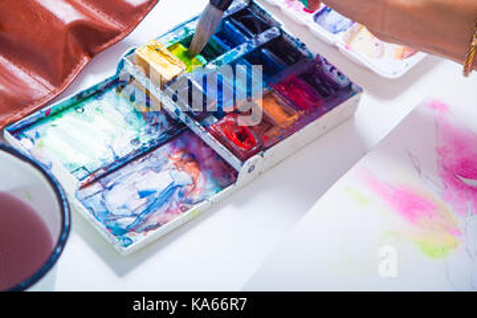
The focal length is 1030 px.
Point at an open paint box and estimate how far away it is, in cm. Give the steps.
Pixel: (186, 123)
Edge pixels: (58, 179), (331, 65)
Apparent size = sqrt((331 - 58)**2 + (179 - 65)**2) = 296 px
Actual size ~ 17.2 cm
Distance = focal length * actual size / apparent size = 1030 * 17.2 / 296 = 59.9 cm
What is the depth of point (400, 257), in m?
0.56
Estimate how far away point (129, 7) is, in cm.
64.8
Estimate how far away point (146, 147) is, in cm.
59.0
